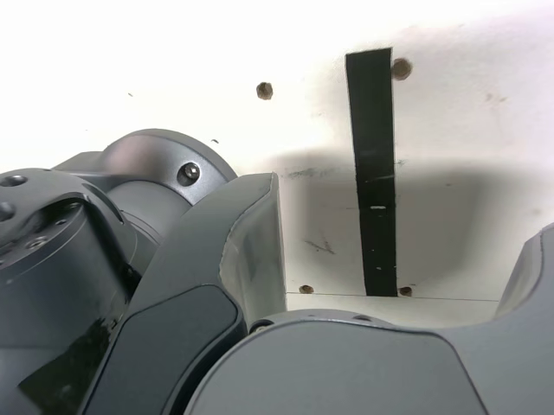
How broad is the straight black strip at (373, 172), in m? 0.019 m
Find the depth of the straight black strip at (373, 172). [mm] 178 mm
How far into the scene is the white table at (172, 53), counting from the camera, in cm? 16.9 cm
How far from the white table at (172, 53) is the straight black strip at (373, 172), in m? 0.120 m
